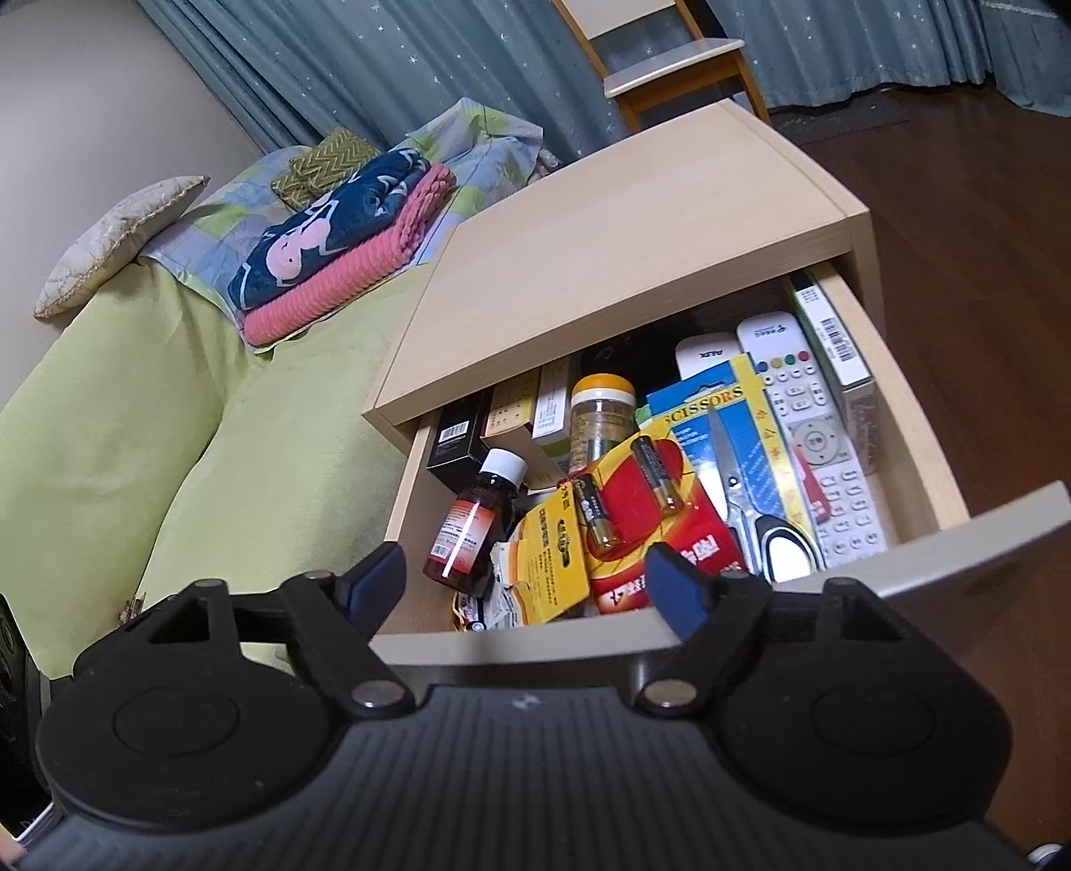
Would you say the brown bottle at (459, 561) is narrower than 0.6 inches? No
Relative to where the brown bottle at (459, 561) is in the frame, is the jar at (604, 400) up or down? Up
